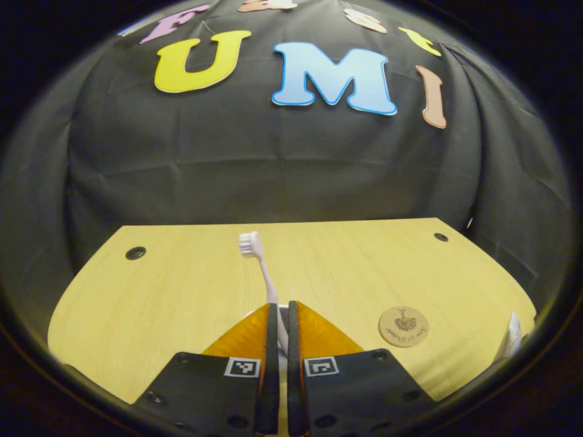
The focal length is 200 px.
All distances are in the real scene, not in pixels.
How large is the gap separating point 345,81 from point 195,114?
485 millimetres

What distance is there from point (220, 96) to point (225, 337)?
643 millimetres

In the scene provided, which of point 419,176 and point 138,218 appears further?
point 419,176

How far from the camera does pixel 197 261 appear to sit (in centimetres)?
36.0

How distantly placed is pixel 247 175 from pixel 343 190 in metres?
0.303

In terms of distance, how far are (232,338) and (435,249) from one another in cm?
56.5

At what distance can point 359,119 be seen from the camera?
1.674 ft

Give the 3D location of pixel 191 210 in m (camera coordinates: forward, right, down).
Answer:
(0.556, -0.319, -0.029)

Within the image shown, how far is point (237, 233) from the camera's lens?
1.572 feet

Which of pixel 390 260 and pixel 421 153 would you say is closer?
pixel 390 260

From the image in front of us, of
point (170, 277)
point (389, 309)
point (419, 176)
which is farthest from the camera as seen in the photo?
point (419, 176)

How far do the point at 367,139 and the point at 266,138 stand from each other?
0.321m

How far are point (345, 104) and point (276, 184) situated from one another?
375mm

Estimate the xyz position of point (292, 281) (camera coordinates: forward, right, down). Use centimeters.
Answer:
(33.2, 0.3, 13.1)

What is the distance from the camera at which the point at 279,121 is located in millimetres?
500

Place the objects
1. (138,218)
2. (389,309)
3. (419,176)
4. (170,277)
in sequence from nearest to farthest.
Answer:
1. (389,309)
2. (170,277)
3. (138,218)
4. (419,176)

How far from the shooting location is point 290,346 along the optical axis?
0.274 ft

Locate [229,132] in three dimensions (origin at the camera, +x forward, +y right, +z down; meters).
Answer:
(0.492, -0.178, -0.291)

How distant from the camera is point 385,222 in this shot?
588 mm

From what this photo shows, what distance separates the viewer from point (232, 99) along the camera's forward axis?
17.93 inches

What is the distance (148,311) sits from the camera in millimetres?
214

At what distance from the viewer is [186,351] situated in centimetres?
16.9

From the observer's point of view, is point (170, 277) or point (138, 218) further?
point (138, 218)
